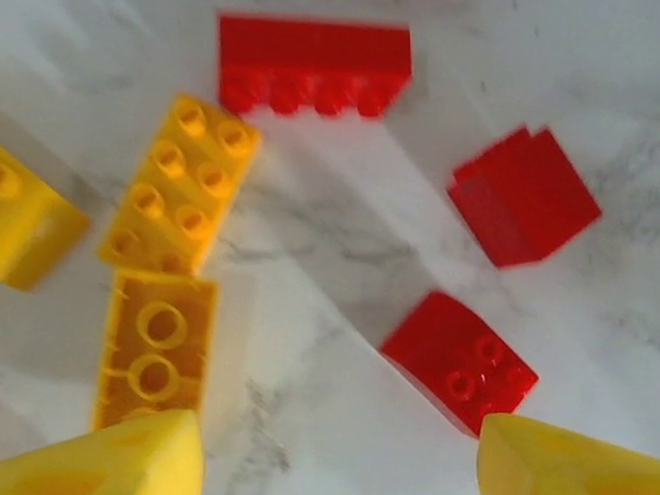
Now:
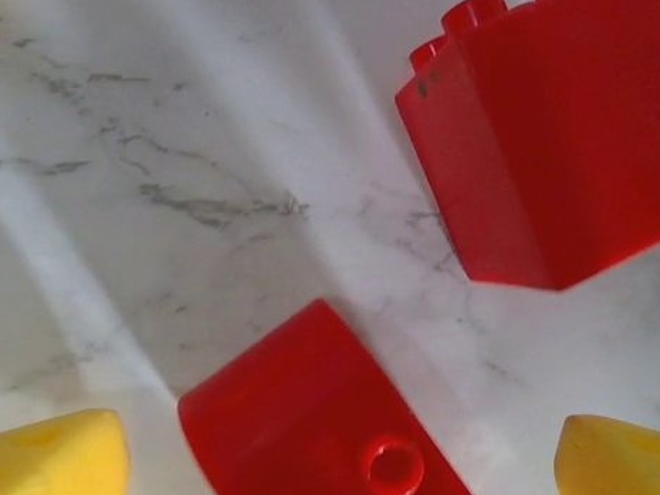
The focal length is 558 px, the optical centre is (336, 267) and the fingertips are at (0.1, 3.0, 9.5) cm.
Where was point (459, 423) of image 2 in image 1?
[506, 339]
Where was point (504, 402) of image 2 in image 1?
[525, 324]
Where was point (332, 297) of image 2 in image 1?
[436, 288]
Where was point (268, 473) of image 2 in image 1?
[437, 363]
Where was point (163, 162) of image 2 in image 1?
[350, 240]
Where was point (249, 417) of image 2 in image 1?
[419, 343]
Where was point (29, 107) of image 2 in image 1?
[288, 226]
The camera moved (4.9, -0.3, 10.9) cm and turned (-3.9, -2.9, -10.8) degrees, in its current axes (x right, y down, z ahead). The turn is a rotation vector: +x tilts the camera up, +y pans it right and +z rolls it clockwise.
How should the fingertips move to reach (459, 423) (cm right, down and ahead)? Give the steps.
Match in image 1: (506, 339)
Lens distortion: small
Without the rotation = (506, 339) rotated by (3.9, 2.9, 10.8) degrees = (522, 335)
Shift in y = 335 − 423 = -88 px
Pixels from centre = 335 − 267 = 68 px
Depth = (focal length × move down − pixels from centre × move ahead) / shift = (558 × (-0.3) − 68 × 10.9) / (-88) = (-167.4 − 741.2) / (-88) = -908.6 / (-88) = 10.3 cm
Right of the camera = (x − centre x) × depth / focal length = (459 − 336) × 10.3 / 558 = 2.3 cm
Down from the camera = (y − centre y) × depth / focal length = (423 − 267) × 10.3 / 558 = 2.9 cm
From the fingertips = (right, down, depth) − fingertips = (2.3, 2.9, 10.3) − (0.1, 3.0, 9.5) = (2.2, -0.1, 0.8) cm
Between the fingers? maybe
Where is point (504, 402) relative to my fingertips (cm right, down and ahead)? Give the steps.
Match in image 1: (525, 324)
Lens distortion: small
Without the rotation = (525, 324) rotated by (3.9, 2.9, 10.8) degrees = (545, 324)
Shift in y = 324 − 402 = -78 px
Pixels from centre = 324 − 267 = 57 px
Depth = (focal length × move down − pixels from centre × move ahead) / shift = (558 × (-0.3) − 57 × 10.9) / (-78) = (-167.4 − 621.3) / (-78) = -788.7 / (-78) = 10.1 cm
Right of the camera = (x − centre x) × depth / focal length = (504 − 336) × 10.1 / 558 = 3.0 cm
Down from the camera = (y − centre y) × depth / focal length = (402 − 267) × 10.1 / 558 = 2.4 cm
From the fingertips = (right, down, depth) − fingertips = (3.0, 2.4, 10.1) − (0.1, 3.0, 9.5) = (2.9, -0.6, 0.6) cm
Between the fingers? maybe
